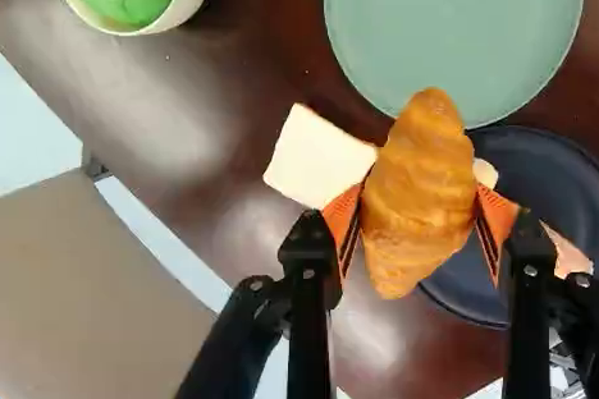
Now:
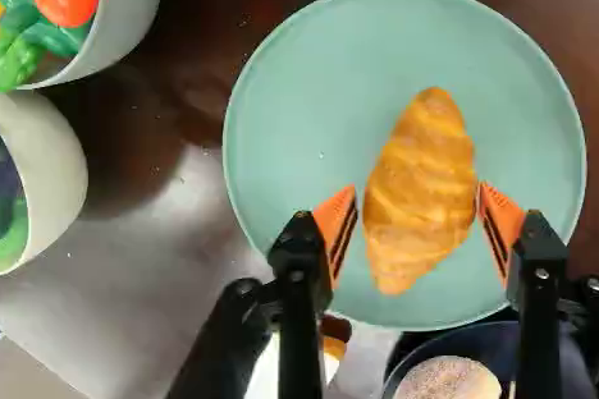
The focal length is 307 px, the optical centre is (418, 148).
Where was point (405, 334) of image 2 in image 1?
hidden
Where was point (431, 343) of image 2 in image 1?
hidden
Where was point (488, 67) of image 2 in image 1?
out of view
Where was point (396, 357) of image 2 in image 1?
hidden
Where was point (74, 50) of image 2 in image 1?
out of view
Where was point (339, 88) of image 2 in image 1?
out of view
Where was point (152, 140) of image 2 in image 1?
out of view
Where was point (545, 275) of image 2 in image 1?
on the gripper
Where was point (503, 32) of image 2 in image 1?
out of view
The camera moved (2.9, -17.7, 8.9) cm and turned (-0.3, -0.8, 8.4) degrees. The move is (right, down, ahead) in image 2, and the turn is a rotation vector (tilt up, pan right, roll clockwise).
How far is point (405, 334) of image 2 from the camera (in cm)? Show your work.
In image 1: hidden, so can't triangulate
Estimated depth ~ 27.6 cm
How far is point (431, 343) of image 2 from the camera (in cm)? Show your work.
In image 1: hidden, so can't triangulate
Estimated depth ~ 25.5 cm
